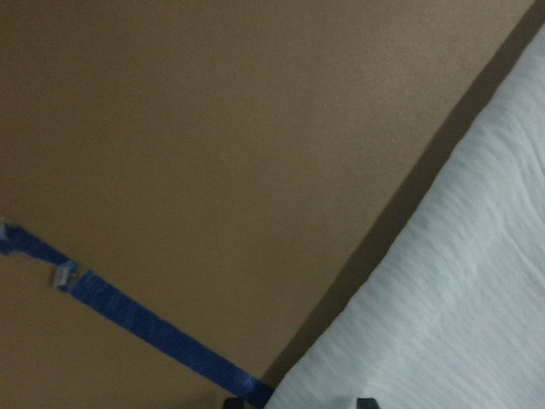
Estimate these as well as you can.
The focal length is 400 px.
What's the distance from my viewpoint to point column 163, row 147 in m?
0.133 meters
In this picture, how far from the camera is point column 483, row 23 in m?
0.167 meters
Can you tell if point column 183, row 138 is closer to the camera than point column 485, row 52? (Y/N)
Y
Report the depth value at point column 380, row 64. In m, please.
0.154 meters
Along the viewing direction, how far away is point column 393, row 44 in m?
0.155 meters
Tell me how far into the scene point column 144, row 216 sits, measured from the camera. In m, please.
0.135 meters
